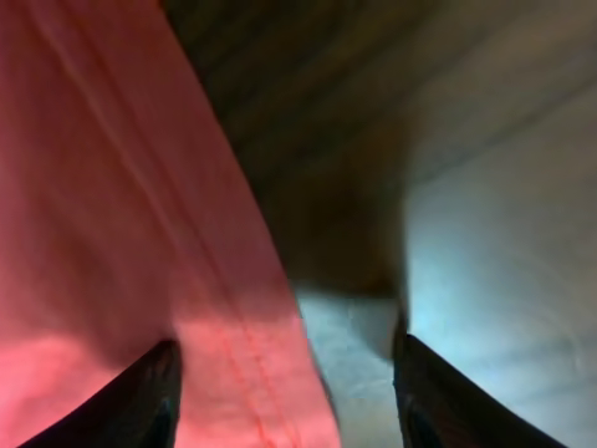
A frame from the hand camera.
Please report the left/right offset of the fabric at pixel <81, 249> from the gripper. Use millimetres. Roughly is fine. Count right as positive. -40
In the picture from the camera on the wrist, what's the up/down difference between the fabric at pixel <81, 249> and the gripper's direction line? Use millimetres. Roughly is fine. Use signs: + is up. +33
